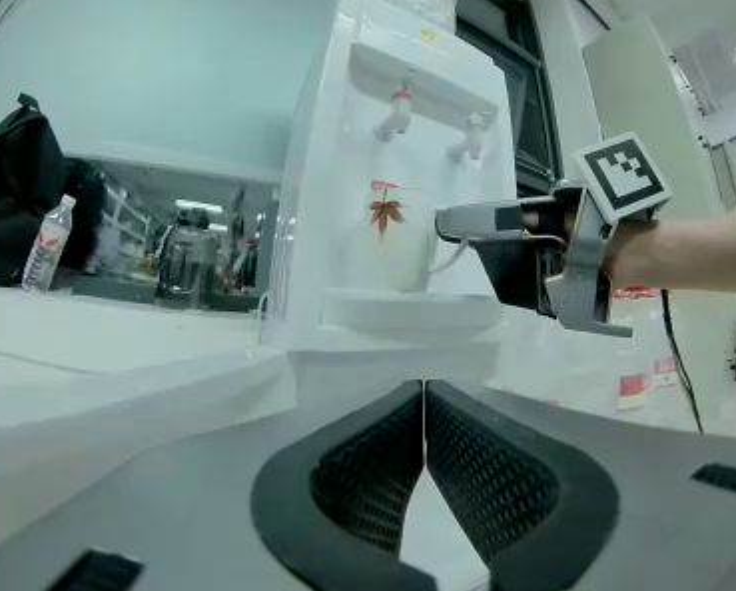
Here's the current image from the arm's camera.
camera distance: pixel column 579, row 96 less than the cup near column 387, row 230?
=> No.
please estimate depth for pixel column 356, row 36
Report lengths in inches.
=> 11.2 in from the camera.
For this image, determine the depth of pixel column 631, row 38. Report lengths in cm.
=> 80.4 cm from the camera.
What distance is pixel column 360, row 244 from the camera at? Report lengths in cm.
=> Around 32.6 cm.
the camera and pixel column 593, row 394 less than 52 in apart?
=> Yes.
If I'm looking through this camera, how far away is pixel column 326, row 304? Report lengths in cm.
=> Approximately 28.2 cm.
